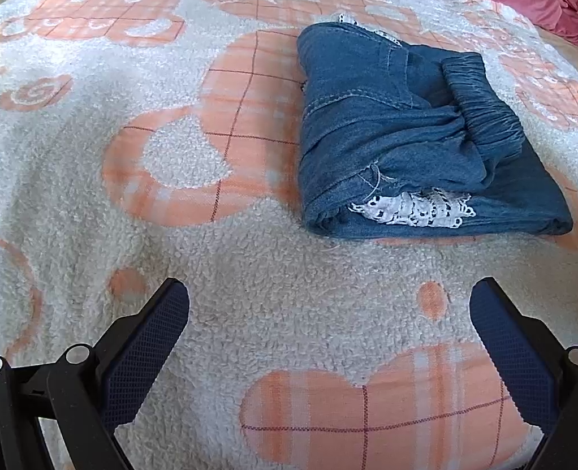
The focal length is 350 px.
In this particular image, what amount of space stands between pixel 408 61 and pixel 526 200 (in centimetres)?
12.7

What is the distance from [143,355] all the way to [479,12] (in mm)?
762

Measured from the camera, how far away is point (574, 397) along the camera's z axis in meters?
0.05

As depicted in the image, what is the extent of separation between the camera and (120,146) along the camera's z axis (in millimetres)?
187

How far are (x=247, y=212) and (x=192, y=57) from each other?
0.16 metres

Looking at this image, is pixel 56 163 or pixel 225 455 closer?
pixel 225 455

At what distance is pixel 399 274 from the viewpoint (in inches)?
6.70

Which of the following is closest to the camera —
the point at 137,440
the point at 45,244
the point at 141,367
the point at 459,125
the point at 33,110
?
the point at 141,367

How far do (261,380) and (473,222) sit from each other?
0.457 feet

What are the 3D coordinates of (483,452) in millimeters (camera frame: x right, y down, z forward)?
(94, 117, 133)

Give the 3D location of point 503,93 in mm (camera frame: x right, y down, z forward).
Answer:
(237, -153, 310)

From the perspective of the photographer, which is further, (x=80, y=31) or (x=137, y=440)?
(x=80, y=31)

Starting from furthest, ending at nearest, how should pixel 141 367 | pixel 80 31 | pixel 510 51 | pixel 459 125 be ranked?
pixel 510 51, pixel 80 31, pixel 459 125, pixel 141 367

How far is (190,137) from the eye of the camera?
0.20m

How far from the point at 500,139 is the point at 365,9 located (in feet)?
1.07

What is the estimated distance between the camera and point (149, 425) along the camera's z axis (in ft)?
0.40

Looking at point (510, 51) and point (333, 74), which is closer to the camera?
point (333, 74)

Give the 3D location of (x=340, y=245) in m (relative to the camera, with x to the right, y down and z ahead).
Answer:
(0.026, 0.006, 0.176)

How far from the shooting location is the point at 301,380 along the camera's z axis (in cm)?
14.0

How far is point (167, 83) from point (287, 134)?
0.10 meters

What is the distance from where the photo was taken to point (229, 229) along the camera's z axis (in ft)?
0.56

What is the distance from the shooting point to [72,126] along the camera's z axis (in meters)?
0.19

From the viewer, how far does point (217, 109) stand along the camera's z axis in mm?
218
